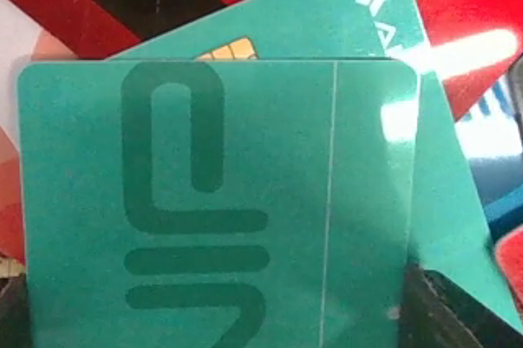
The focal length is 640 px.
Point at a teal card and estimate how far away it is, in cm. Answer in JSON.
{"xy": [217, 204], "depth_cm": 8.6}
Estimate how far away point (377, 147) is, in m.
0.08
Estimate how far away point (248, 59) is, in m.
0.08
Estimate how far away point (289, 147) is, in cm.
8.4
